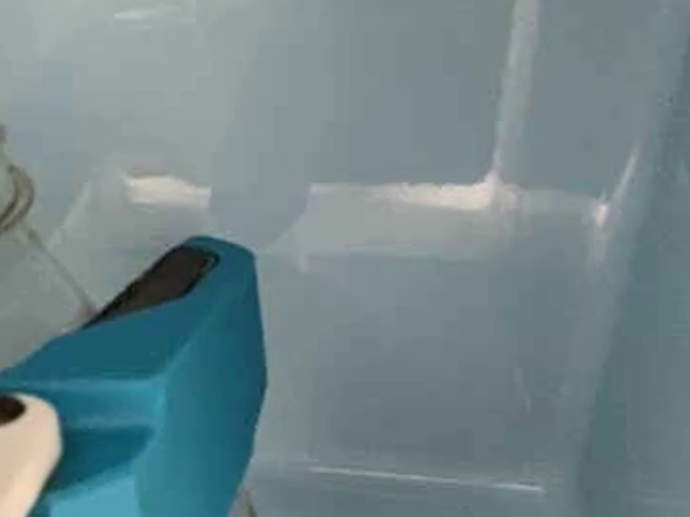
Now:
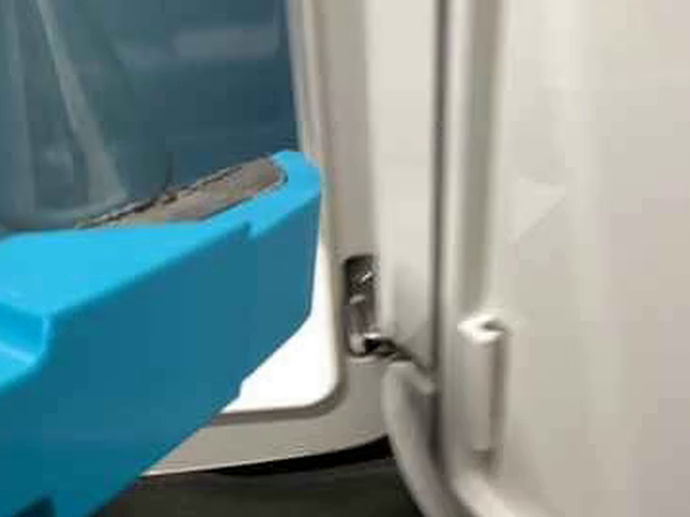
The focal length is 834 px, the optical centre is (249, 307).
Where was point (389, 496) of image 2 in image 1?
out of view
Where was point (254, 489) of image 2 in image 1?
out of view
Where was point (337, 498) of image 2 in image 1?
out of view
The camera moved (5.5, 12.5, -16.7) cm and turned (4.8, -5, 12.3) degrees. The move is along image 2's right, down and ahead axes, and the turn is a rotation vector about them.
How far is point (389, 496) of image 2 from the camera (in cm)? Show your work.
Same point in image 1: out of view, so can't triangulate
Depth ≈ 23.7 cm
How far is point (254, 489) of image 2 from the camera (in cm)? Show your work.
Same point in image 1: out of view, so can't triangulate
Depth ≈ 24.9 cm
